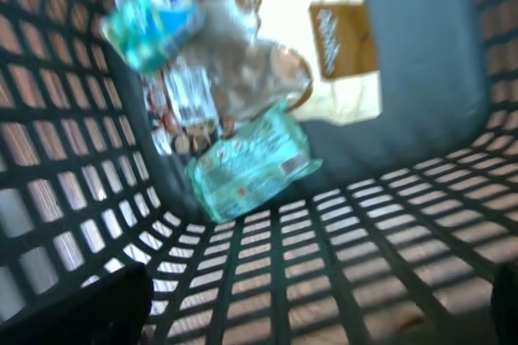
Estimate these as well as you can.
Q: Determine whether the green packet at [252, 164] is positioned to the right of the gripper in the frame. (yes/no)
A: no
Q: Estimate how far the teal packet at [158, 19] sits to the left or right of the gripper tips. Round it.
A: From here, 12 centimeters to the left.
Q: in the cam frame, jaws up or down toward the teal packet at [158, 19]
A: Up.
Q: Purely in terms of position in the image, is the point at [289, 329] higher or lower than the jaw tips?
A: The point at [289, 329] is lower in the image.
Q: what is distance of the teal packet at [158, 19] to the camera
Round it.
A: I'd estimate 26 centimeters.
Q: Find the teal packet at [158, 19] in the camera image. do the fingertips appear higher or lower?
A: In the camera image, the fingertips appear lower than the teal packet at [158, 19].
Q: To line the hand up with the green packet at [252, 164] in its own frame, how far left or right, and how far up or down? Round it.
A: Move the gripper 5 centimeters to the left and 6 centimeters down.
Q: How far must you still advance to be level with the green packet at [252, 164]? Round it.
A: Estimated 21 centimeters.
